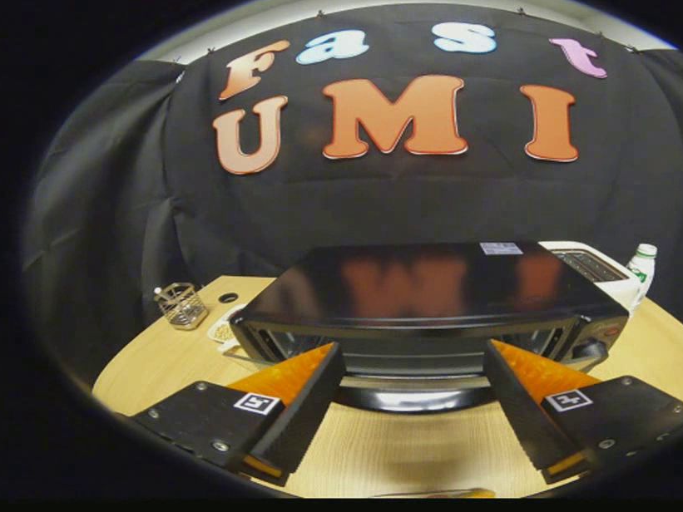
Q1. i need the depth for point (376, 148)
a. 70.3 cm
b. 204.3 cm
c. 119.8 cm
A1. a

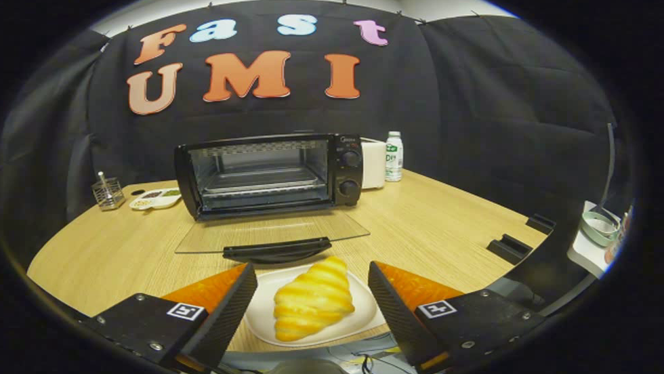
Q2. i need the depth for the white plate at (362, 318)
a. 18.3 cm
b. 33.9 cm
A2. a

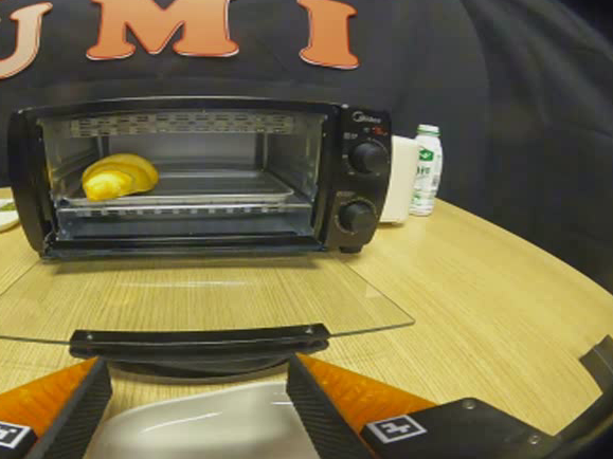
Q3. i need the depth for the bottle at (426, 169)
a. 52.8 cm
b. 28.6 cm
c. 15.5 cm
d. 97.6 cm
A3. a

